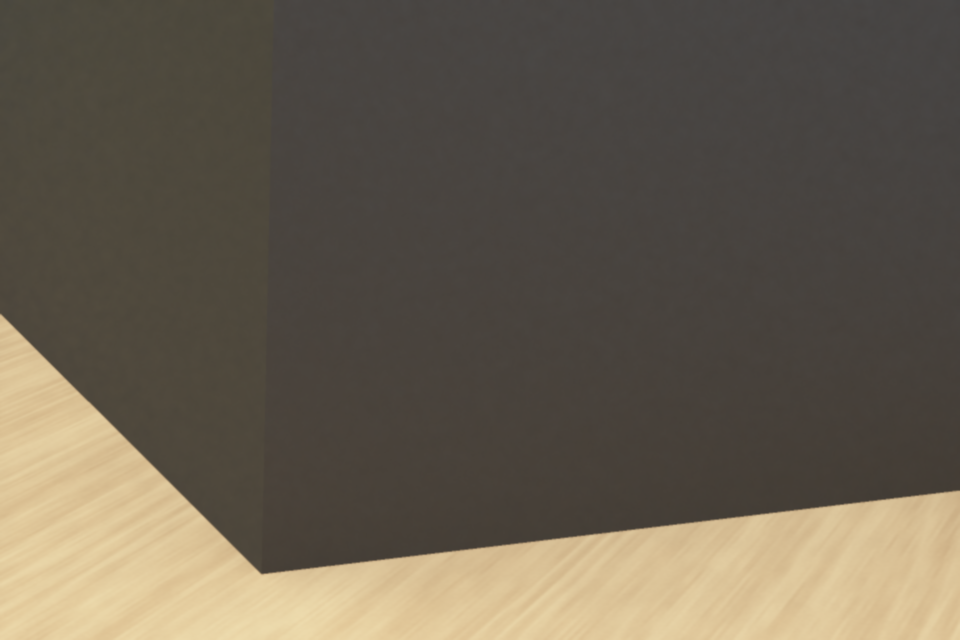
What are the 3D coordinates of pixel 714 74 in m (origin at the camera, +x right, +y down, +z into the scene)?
(0.039, -0.040, 0.369)

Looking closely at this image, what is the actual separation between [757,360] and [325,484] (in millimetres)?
81

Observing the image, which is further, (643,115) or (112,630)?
(643,115)

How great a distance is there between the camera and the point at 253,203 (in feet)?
1.14

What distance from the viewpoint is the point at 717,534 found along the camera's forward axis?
1.259ft

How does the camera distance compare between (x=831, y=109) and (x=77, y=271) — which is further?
(x=77, y=271)

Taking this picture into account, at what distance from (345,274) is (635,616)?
0.227 ft

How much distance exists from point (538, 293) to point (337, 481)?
4.5 cm

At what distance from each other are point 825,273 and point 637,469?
4.8 centimetres

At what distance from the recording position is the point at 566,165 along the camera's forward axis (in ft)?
1.19

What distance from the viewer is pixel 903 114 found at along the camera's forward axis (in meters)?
0.39

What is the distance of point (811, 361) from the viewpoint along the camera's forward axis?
392 millimetres

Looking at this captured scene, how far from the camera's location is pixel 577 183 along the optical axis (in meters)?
0.36

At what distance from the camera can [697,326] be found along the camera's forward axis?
38.0 centimetres

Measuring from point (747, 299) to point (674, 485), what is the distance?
0.113 ft

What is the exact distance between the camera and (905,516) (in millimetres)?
397

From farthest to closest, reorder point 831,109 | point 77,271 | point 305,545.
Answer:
1. point 77,271
2. point 831,109
3. point 305,545

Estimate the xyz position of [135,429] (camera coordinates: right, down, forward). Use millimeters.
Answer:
(-64, 20, 415)

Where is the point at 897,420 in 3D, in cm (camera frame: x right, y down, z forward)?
(7.5, 1.8, 40.3)

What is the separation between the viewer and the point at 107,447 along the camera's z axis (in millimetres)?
416

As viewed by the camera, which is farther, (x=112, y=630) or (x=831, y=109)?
(x=831, y=109)

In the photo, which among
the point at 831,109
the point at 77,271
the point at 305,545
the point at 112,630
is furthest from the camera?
the point at 77,271
